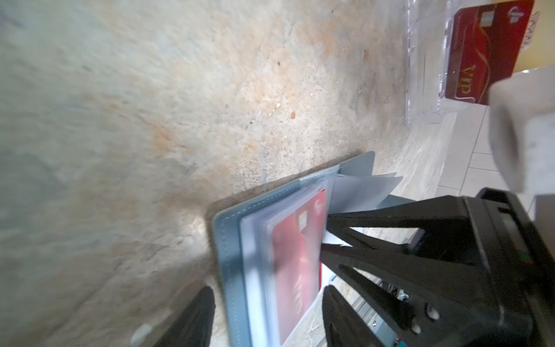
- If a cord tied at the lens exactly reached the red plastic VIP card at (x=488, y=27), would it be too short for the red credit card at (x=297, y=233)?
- no
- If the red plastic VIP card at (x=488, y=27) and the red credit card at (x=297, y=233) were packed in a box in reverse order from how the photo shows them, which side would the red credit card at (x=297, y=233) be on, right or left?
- right
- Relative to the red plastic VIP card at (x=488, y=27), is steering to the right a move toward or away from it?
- toward
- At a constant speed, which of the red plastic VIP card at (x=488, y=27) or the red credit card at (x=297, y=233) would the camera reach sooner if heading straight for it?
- the red credit card
